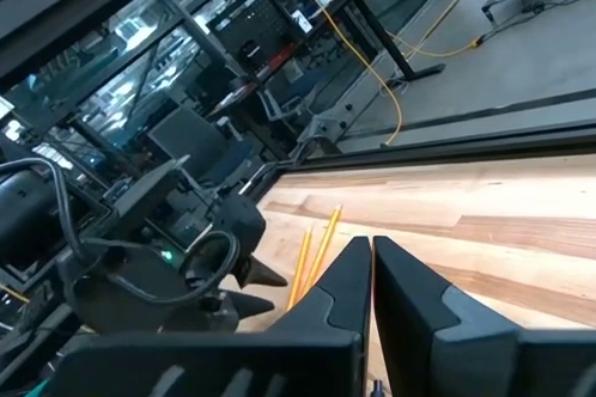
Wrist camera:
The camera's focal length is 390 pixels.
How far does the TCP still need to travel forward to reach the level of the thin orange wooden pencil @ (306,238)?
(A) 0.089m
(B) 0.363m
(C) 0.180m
(B)
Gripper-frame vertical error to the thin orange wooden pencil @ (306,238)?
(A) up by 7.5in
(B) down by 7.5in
(B)
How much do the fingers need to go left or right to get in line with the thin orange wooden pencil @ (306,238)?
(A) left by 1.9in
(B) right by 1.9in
(A)
